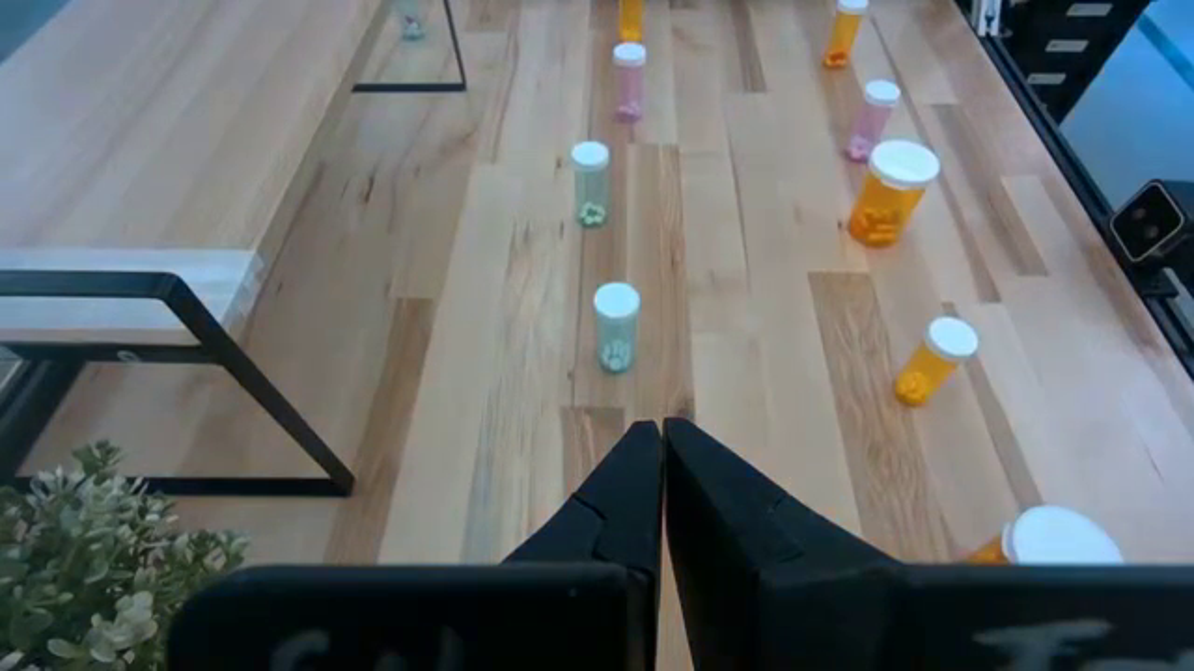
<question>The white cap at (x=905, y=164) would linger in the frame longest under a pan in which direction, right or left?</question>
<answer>right</answer>
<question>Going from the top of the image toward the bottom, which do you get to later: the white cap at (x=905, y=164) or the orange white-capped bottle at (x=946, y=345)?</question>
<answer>the orange white-capped bottle</answer>
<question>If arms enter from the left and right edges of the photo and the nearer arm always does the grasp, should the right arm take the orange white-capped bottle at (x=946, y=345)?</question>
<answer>yes</answer>
